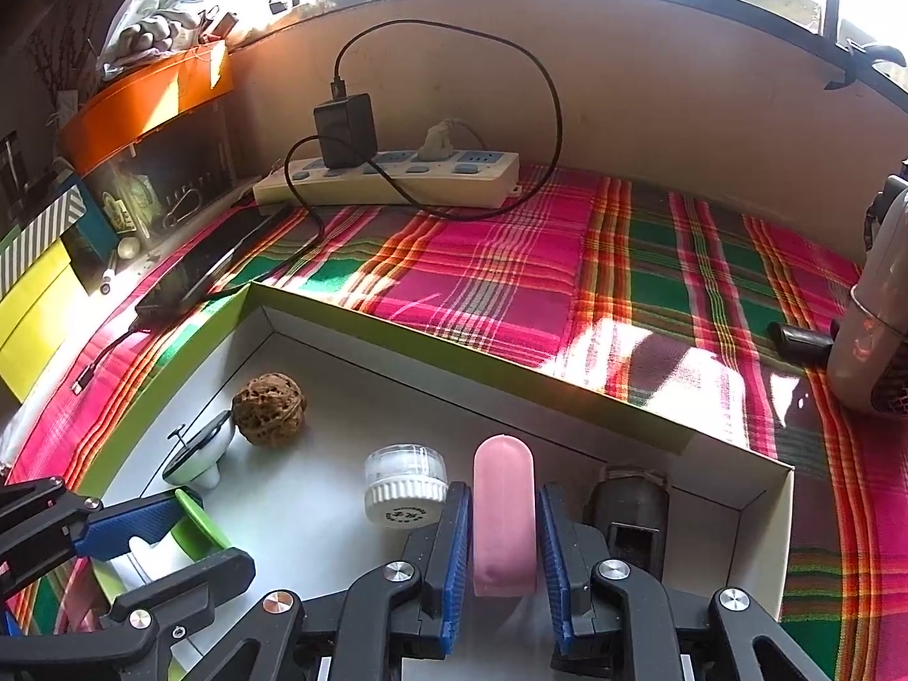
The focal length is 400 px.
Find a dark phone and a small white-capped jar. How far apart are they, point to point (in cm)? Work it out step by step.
Dark phone: pixel (207, 265), depth ≈ 22.6 cm
Small white-capped jar: pixel (404, 486), depth ≈ 10.9 cm
Difference in the image plane ≈ 22.9 cm
Depth difference = 22.6 - 10.9 = 11.7 cm
Total distance = √(difference in the image plane² + depth difference²) = √(22.9² + 11.7²) = 25.7 cm
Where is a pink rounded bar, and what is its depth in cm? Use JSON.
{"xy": [503, 509], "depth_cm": 10.8}
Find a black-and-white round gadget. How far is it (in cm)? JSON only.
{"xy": [204, 455], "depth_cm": 11.3}
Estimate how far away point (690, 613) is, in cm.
6.7
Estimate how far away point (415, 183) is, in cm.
27.1
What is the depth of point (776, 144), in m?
0.246
